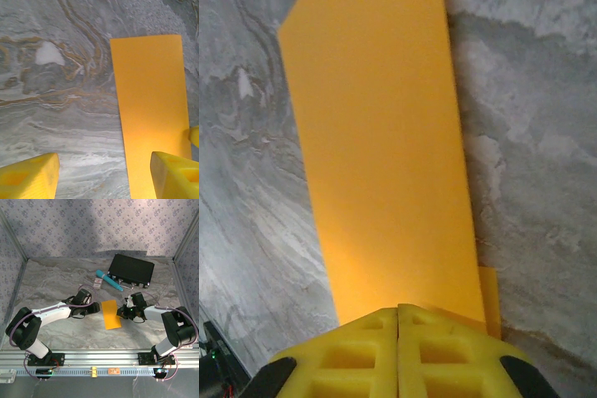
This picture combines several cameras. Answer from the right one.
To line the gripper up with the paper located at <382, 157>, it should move 0.5cm to the left and 3.7cm up.
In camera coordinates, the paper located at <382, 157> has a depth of 11.1cm.
